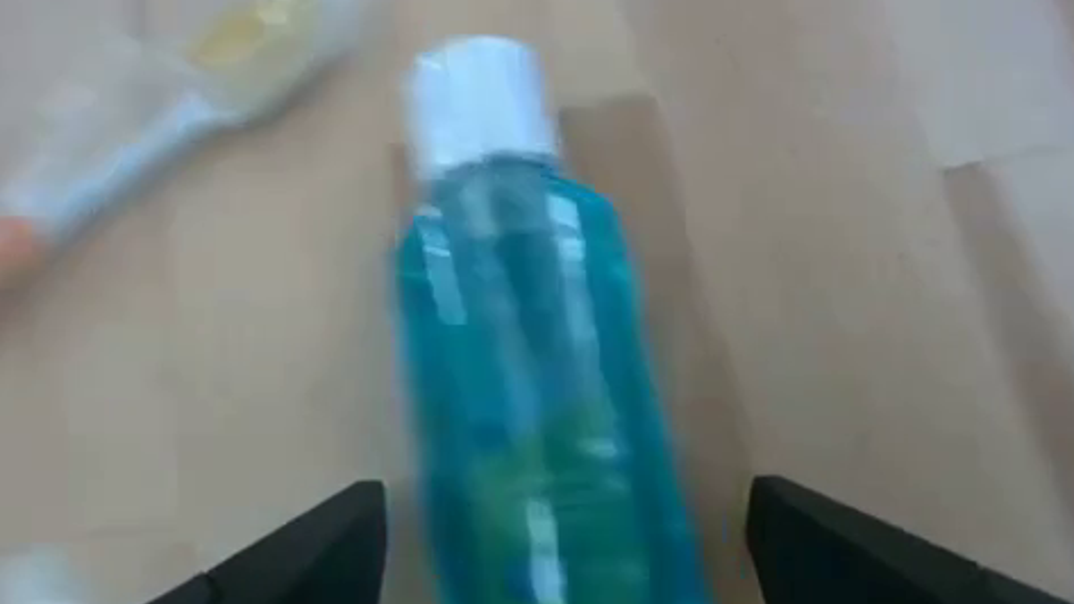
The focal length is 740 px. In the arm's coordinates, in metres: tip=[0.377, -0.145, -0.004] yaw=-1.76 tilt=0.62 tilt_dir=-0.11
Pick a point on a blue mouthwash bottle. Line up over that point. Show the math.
Blue mouthwash bottle: pixel (546, 416)
Going straight down, the gripper lands at: (576, 505)
Gap right in the picture: about -0.004 m
Gap up in the picture: about 0.008 m
Picture right, in the arm's axes = (cos(yaw), sin(yaw)) = (cos(-1.76), sin(-1.76)) = (-0.188, -0.982)
Picture up, in the arm's axes = (-sin(yaw), cos(yaw)) = (0.982, -0.188)
Move = gap right * picture right + gap up * picture up = -0.004 * (-0.188, -0.982) + 0.008 * (0.982, -0.188) = (0.009, 0.002) m
New position = tip + move = (0.377, -0.145) + (0.009, 0.002) = (0.386, -0.143) m
Length of the move = sqrt(0.009^2 + 0.002^2) = 0.009 m
Already lined up (within 0.02 m)? 0.009 < 0.02, so yes
